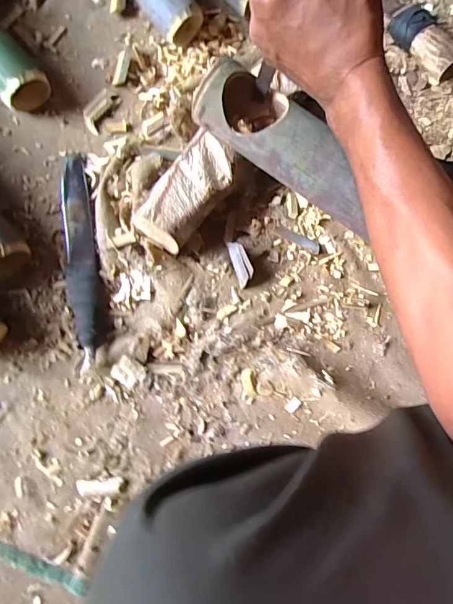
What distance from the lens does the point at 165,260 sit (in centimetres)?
48.0

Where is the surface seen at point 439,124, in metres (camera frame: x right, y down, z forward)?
(0.293, -0.244, 0.537)

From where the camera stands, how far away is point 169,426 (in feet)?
1.505

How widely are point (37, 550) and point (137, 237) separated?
14.62 inches

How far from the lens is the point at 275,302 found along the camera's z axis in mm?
488

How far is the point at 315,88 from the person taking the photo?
0.983 ft

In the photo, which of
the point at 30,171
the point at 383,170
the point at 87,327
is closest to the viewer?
the point at 383,170

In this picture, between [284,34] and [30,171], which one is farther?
[30,171]

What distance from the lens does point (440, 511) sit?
0.510 ft

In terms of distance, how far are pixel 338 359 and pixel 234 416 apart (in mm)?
143

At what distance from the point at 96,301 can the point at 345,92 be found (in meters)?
0.337

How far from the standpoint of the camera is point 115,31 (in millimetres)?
553

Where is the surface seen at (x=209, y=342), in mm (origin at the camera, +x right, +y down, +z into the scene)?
(-20, 49, 469)

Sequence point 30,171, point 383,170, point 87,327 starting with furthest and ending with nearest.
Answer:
point 30,171
point 87,327
point 383,170

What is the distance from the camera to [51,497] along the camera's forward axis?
1.445 ft

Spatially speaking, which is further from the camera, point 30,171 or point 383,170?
point 30,171

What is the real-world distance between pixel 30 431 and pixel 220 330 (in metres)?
0.249

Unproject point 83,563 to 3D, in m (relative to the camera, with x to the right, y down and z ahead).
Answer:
(-0.156, 0.285, 0.426)

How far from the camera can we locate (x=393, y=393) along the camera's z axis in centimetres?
47.1

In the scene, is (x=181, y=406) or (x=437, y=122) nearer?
(x=181, y=406)

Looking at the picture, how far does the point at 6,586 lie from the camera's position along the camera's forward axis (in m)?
0.426

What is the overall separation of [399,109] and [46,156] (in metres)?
0.439

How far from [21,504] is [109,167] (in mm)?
414
